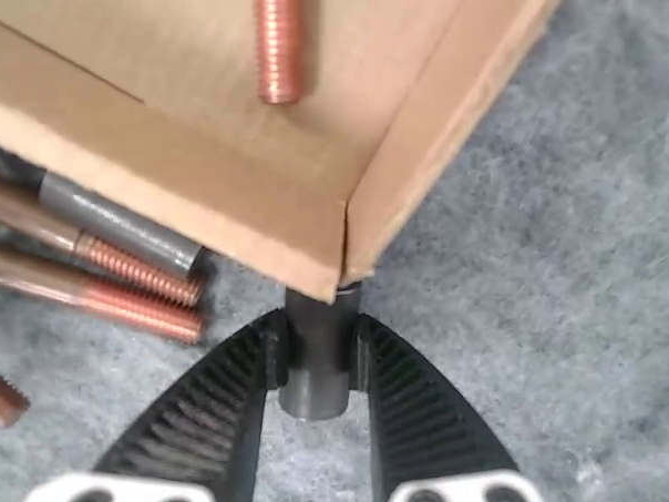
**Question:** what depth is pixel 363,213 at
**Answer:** ~9.8cm

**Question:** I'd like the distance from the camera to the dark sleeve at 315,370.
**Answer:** ~12.2cm

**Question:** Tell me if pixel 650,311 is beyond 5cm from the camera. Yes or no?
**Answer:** Yes

